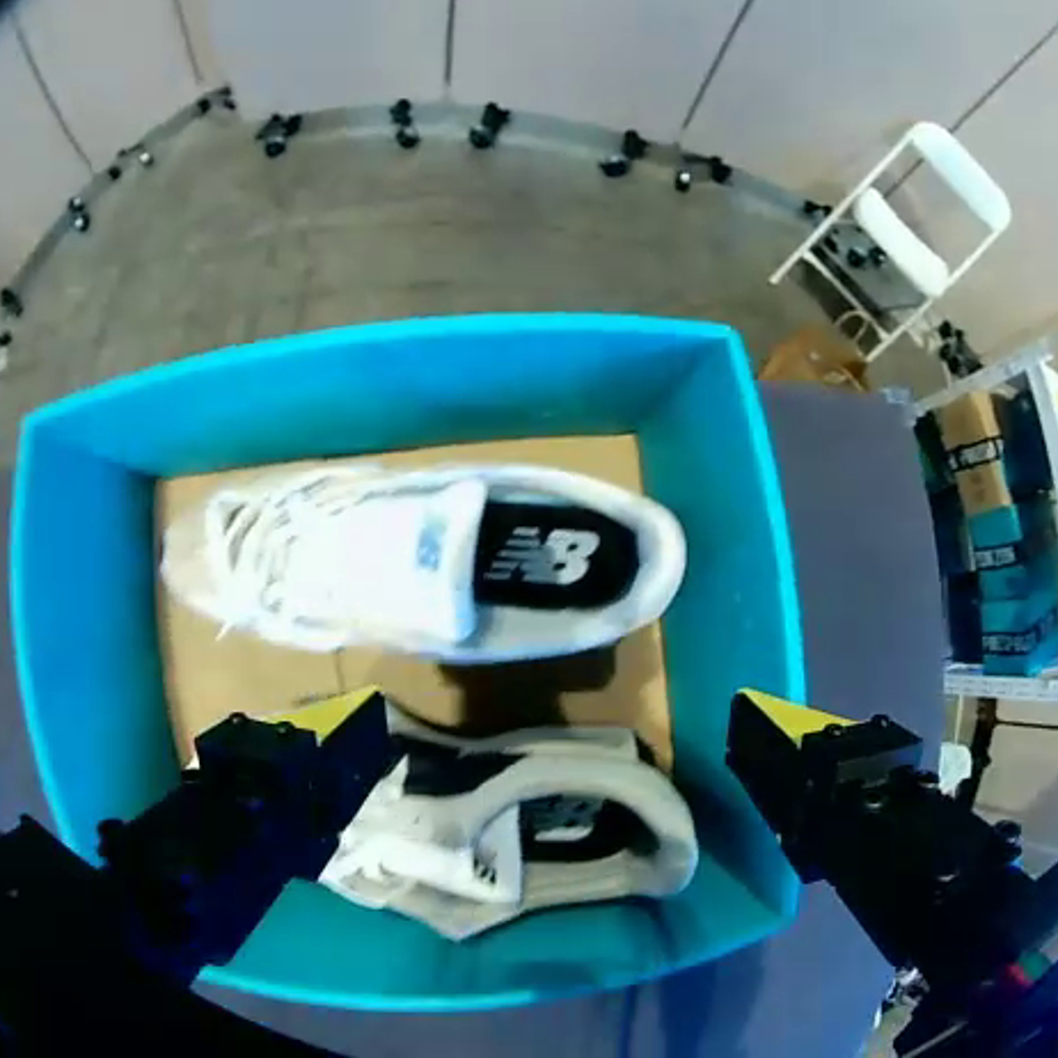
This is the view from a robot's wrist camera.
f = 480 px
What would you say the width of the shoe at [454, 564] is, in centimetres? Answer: 7.4 cm
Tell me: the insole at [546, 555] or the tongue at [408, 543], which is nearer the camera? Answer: the tongue
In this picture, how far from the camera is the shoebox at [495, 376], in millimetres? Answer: 217 mm
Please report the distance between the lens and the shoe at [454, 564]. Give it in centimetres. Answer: 17.3 cm
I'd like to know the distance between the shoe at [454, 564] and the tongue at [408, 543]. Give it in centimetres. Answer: 2.3 cm
